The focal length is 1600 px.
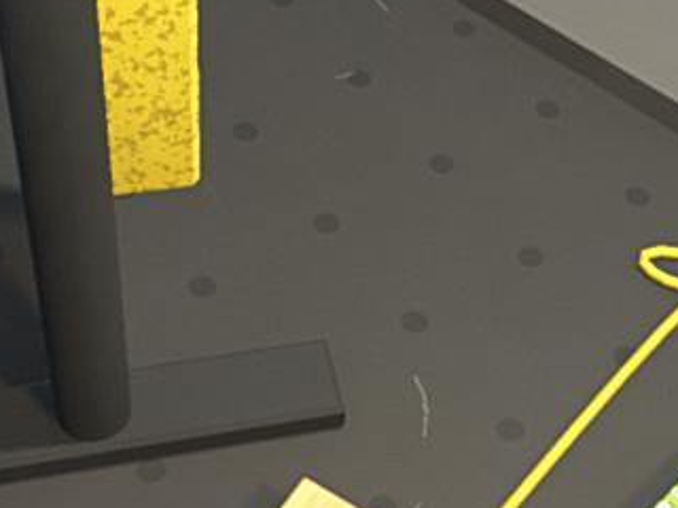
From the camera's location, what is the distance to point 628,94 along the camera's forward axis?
63.1cm

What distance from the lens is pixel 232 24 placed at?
649 millimetres

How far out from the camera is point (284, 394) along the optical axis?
525mm

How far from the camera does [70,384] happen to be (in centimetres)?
48.5

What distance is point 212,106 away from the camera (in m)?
0.620
